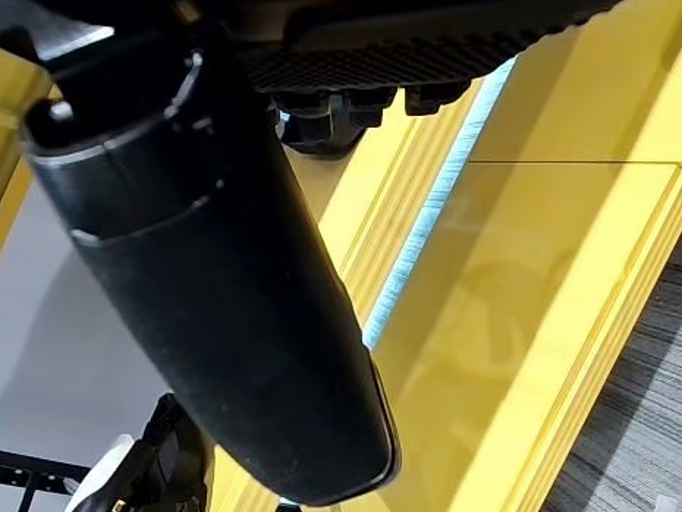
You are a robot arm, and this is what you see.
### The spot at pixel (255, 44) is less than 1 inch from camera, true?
No

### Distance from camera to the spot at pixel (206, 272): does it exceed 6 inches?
No

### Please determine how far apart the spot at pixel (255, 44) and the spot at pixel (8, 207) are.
31.8 inches

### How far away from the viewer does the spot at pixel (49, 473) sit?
33.4 inches

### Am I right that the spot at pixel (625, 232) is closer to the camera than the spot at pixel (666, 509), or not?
Yes

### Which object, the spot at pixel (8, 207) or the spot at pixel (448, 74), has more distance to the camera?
The spot at pixel (8, 207)

